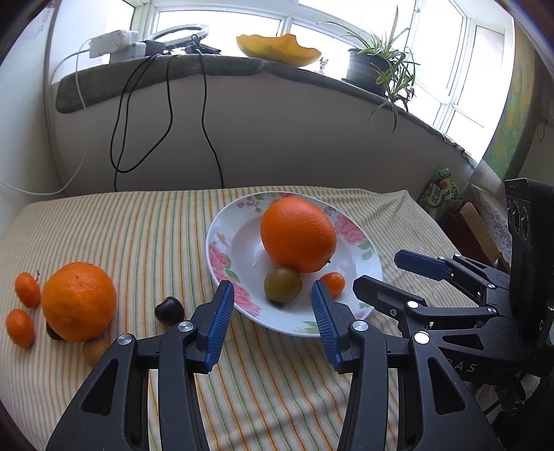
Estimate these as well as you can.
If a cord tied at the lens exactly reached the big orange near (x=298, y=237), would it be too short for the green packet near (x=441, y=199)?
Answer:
yes
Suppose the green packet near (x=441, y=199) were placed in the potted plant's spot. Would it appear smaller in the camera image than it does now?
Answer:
no
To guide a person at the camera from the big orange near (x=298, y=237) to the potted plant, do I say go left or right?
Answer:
right
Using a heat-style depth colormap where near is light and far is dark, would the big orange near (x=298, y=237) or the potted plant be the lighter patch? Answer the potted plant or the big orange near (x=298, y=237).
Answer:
the big orange
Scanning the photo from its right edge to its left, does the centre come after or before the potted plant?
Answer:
after
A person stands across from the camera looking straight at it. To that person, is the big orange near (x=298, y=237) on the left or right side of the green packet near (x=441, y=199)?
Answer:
right
